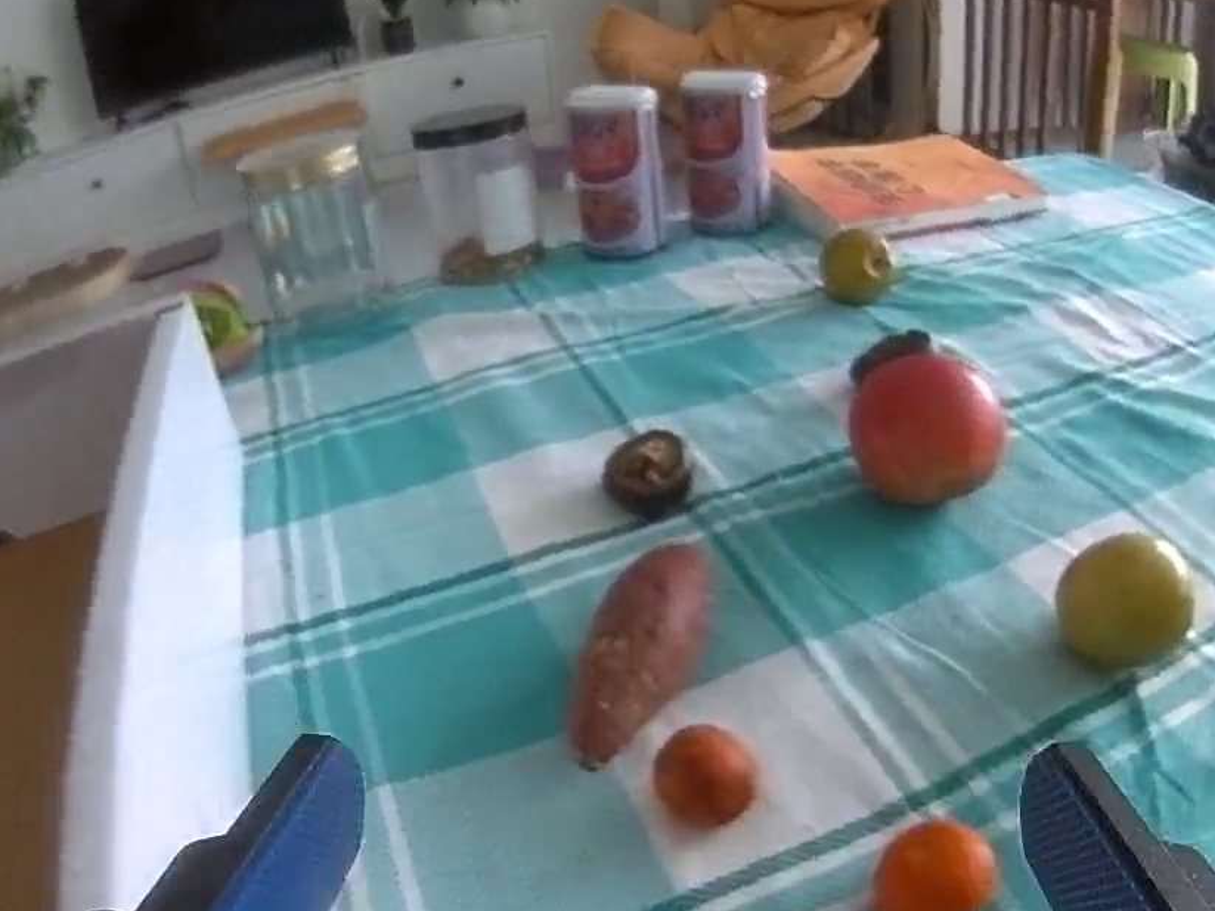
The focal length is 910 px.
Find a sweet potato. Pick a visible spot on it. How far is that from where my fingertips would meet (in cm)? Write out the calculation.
Where the fingertips would meet: pixel (683, 735), depth ~ 13.1 cm
Sweet potato: pixel (642, 650), depth ~ 29.2 cm
Ahead = object depth - fingertip depth = 29.2 - 13.1 = 16.1 cm
Right of the fingertips ~ -1.4 cm
Down from the fingertips ~ 1.5 cm
Distance = sqrt(ahead**2 + right**2 + down**2) = sqrt(16.1**2 + (-1.4)**2 + 1.5**2) = 16.2 cm
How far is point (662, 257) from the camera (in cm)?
64.0
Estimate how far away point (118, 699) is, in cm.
18.9
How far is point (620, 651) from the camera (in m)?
0.291
